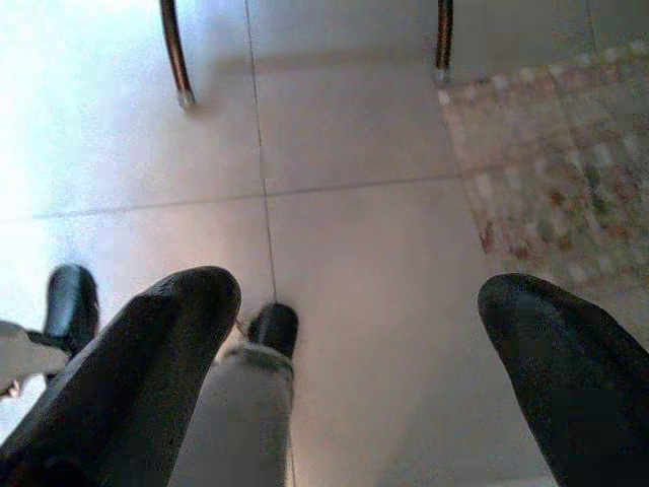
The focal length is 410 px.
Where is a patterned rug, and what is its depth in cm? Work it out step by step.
Location: (551, 139)
Edge pixels: (542, 67), (593, 285)
Apparent size = √((593 - 542)² + (285 - 67)²) = 224 px
Actual size ≈ 38.3 cm
Distance = focal length · actual size / apparent size = 410 · 38.3 / 224 = 70.1 cm
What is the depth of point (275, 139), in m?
0.672
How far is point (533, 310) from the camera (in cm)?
8.3
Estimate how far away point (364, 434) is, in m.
0.658
